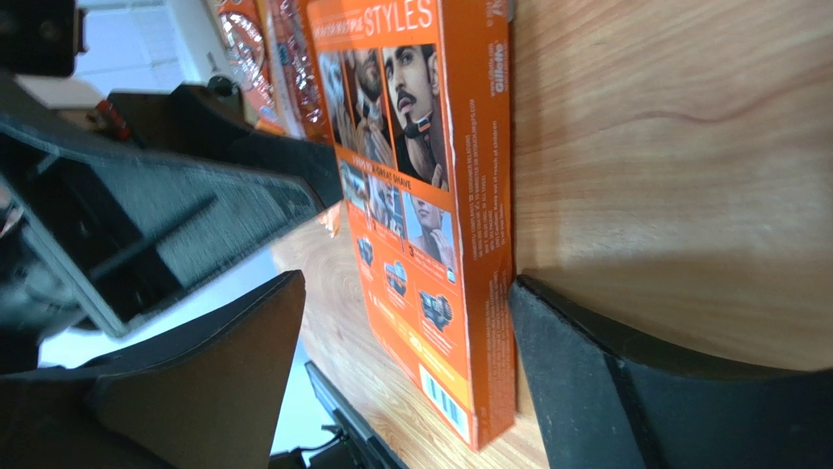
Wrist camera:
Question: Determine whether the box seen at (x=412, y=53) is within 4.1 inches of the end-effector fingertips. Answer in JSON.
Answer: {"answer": true}

